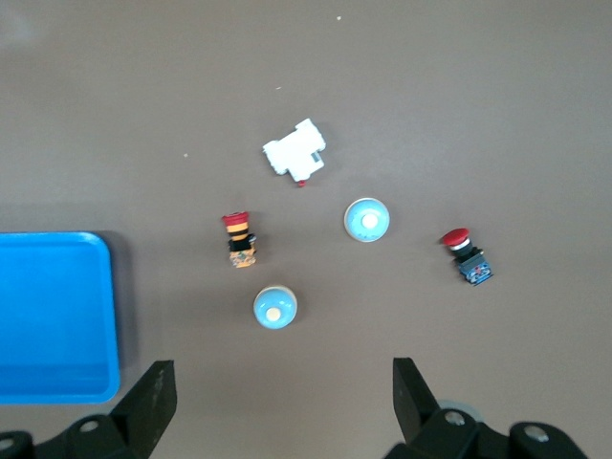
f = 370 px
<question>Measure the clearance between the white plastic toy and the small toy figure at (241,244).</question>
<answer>7.2cm</answer>
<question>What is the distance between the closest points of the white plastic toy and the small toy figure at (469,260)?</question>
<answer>19.9cm</answer>
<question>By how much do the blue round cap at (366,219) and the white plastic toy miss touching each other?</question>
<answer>6.6cm</answer>
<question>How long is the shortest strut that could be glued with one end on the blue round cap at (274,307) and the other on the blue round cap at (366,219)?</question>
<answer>11.8cm</answer>
